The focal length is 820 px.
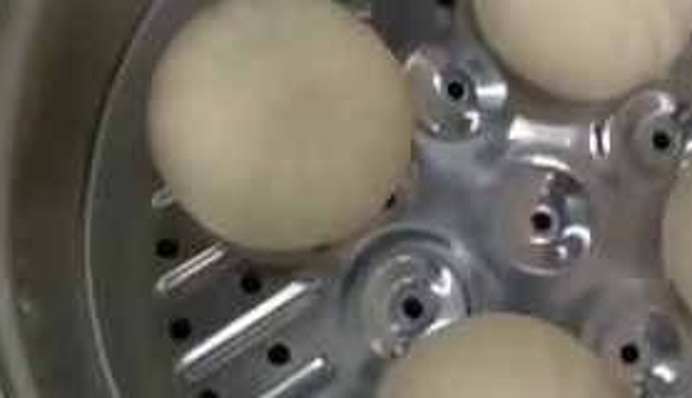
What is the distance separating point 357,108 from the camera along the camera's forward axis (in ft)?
0.731

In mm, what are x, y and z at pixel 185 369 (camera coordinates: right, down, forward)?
(-47, 51, 249)

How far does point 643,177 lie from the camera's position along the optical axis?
26.0 centimetres

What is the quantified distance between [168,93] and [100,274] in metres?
0.060

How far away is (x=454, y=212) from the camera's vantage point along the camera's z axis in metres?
0.256

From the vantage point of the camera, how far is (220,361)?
24.9cm

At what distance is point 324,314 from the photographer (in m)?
0.250

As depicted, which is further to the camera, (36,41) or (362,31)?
(362,31)

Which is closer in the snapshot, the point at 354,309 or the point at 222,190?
the point at 222,190

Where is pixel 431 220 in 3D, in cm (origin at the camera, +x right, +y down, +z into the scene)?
(2.8, 0.7, 25.5)

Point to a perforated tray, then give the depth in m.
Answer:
(476, 225), 0.255 m

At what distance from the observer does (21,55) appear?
0.206 meters

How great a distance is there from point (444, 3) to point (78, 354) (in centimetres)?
15.7

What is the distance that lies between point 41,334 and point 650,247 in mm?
179

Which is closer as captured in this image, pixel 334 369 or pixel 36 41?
pixel 36 41

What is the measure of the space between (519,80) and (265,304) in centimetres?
10.8

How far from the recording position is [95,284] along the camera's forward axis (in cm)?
24.3

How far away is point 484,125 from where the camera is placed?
262 mm
